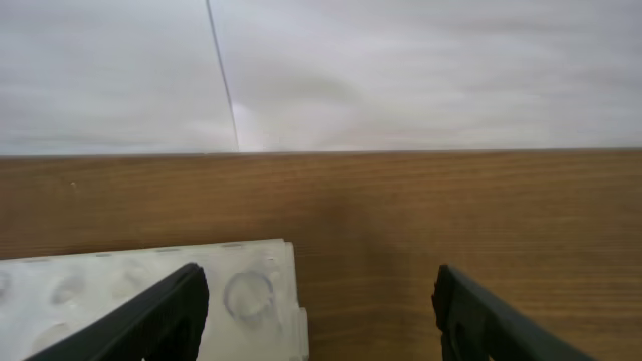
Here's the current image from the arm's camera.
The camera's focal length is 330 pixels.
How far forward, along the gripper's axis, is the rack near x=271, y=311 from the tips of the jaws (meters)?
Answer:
The rack near x=271, y=311: 0.030 m.
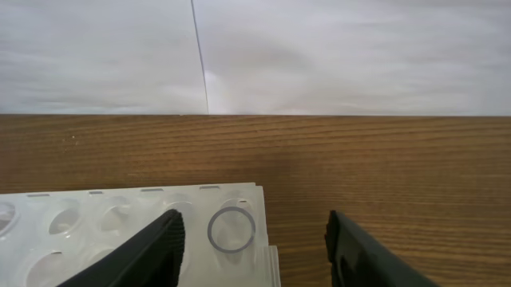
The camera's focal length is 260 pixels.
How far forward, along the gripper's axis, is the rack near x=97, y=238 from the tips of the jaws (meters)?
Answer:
The rack near x=97, y=238: 0.018 m.
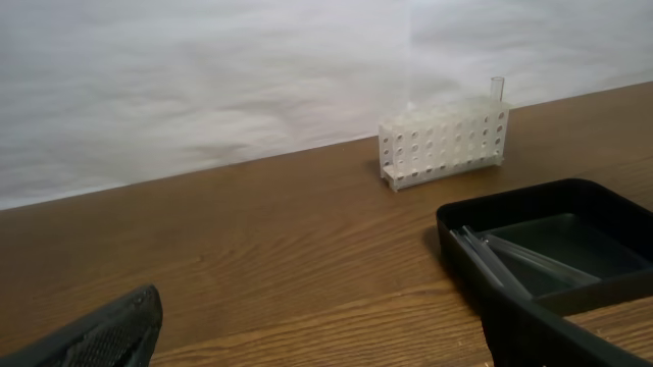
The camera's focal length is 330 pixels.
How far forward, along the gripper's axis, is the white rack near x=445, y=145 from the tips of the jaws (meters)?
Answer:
The white rack near x=445, y=145: 0.383 m.
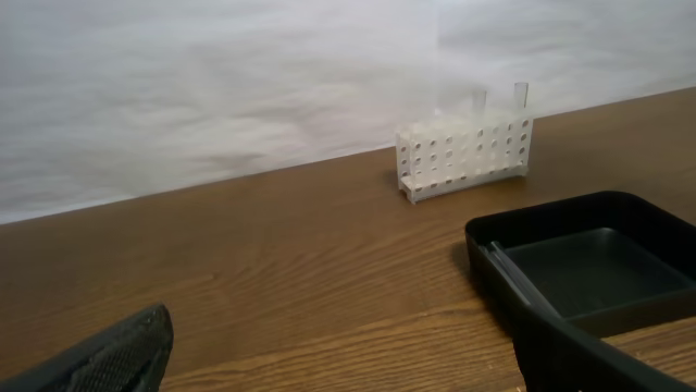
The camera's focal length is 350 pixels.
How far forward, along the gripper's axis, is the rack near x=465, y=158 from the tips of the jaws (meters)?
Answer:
The rack near x=465, y=158: 0.379 m.
